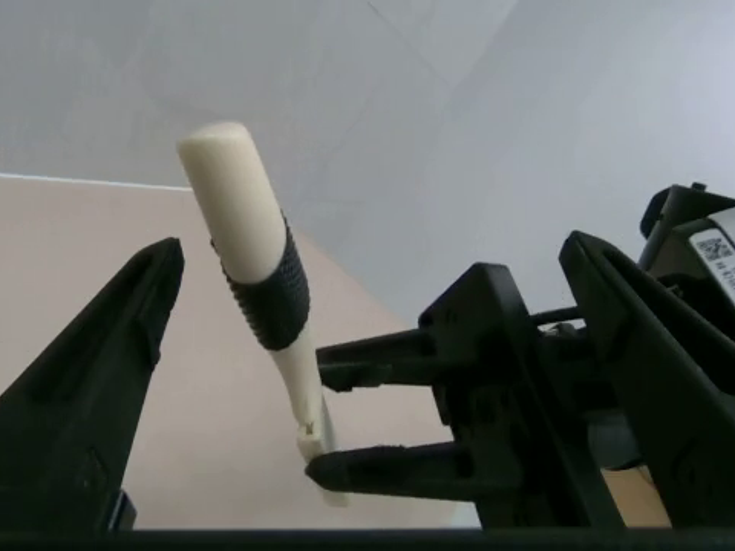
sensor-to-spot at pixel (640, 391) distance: 4 inches.
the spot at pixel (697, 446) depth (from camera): 3 inches.
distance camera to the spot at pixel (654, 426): 4 inches.
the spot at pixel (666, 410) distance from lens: 4 inches.
